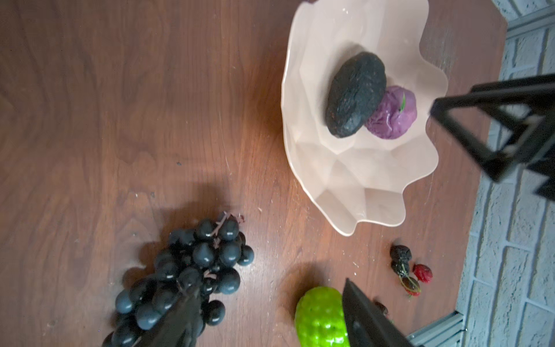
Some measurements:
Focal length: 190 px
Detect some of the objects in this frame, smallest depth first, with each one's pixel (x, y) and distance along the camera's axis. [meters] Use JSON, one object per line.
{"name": "purple fruit", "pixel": [146, 317], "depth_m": 0.148}
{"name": "purple fruit", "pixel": [203, 256], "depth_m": 0.151}
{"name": "black grape bunch", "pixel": [210, 251], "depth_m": 0.154}
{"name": "purple fruit", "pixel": [124, 304], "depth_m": 0.154}
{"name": "purple fruit", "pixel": [204, 230], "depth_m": 0.156}
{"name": "purple fruit", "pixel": [230, 252], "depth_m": 0.157}
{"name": "purple fruit", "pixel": [229, 230], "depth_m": 0.157}
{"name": "purple fruit", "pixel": [229, 281], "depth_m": 0.158}
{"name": "purple fruit", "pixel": [214, 313], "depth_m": 0.161}
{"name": "purple fruit", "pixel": [247, 257], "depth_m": 0.181}
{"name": "black avocado", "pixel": [358, 88], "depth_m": 0.210}
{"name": "green bumpy fruit", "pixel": [319, 321], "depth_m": 0.223}
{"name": "dark dried berry", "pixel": [398, 253], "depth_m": 0.348}
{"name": "dark dried berry", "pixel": [401, 268], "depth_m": 0.355}
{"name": "dark dried berry", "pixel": [410, 284], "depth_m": 0.371}
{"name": "red berry", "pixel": [423, 272], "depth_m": 0.385}

